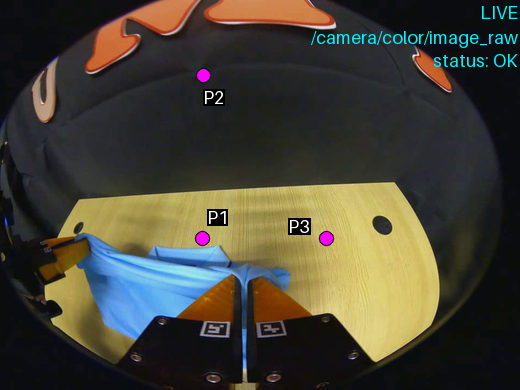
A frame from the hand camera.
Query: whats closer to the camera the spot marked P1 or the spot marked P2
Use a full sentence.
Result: The nearer to the camera, of the spot marked P1 and the spot marked P2, is the spot marked P2.
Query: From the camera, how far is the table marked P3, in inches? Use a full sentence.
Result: The table marked P3 lies at roughly 11.3 inches from the camera.
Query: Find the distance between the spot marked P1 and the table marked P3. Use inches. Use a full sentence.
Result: The straight-line distance between the spot marked P1 and the table marked P3 is 8.9 inches.
